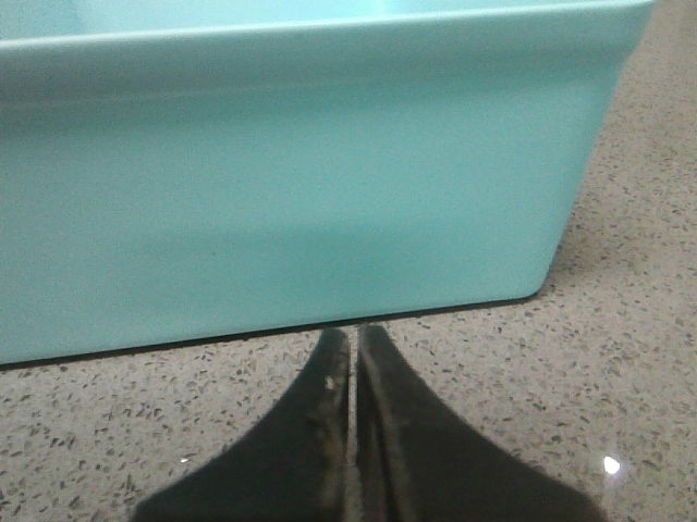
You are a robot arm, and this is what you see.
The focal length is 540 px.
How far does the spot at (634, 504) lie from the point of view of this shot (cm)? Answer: 13.6 cm
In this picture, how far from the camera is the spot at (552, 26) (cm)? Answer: 13.0 cm
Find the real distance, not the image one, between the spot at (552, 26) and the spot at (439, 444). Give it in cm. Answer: 10.6 cm
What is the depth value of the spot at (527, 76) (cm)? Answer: 13.8 cm
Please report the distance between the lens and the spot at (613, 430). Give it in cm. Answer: 15.4 cm
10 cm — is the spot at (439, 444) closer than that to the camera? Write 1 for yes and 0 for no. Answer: 1
